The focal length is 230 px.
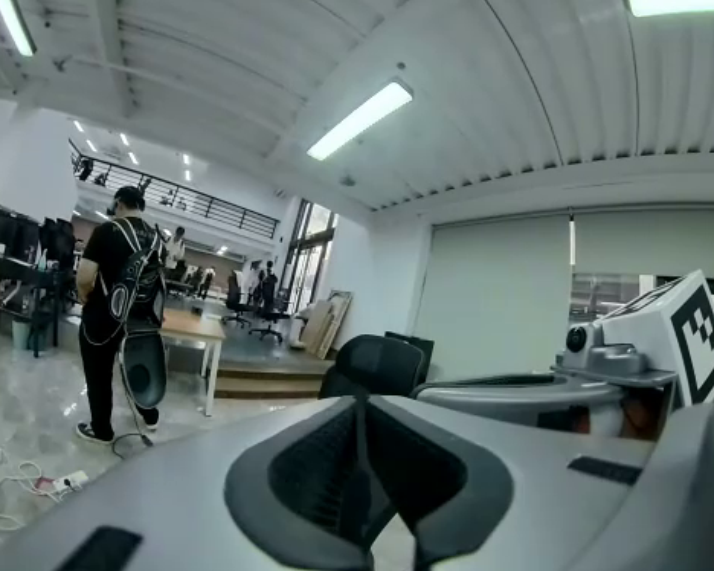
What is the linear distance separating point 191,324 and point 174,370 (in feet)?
3.330

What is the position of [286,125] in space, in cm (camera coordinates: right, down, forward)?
(-73.1, -165.0, 204.8)

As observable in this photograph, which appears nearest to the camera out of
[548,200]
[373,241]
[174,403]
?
[174,403]

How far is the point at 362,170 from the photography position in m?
2.724

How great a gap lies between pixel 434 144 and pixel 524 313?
1953 millimetres

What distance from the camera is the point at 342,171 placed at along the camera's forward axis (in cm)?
284.1

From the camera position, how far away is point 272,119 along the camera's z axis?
1968 mm

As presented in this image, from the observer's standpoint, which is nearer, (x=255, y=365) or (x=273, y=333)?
(x=255, y=365)

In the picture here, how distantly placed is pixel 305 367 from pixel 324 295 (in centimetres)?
178.9

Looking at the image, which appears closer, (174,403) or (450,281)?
(174,403)

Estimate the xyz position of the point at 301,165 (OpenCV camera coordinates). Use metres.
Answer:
(-0.744, -1.607, 2.840)

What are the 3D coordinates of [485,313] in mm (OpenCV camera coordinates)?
(1462, 321, 2410)

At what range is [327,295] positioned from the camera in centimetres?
459.1

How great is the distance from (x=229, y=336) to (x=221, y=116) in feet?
10.713

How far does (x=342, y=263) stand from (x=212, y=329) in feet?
9.335

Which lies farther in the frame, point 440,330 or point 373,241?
point 373,241

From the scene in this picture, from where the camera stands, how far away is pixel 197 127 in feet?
6.910

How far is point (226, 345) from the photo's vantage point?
3101 millimetres

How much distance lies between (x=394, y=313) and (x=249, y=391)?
2.094 m

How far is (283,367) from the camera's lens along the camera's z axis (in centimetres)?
296.1

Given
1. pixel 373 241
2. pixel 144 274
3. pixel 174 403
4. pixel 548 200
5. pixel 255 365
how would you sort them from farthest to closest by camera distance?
1. pixel 373 241
2. pixel 255 365
3. pixel 548 200
4. pixel 174 403
5. pixel 144 274

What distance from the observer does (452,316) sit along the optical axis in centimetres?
272.0

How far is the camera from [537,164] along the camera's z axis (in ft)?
5.872
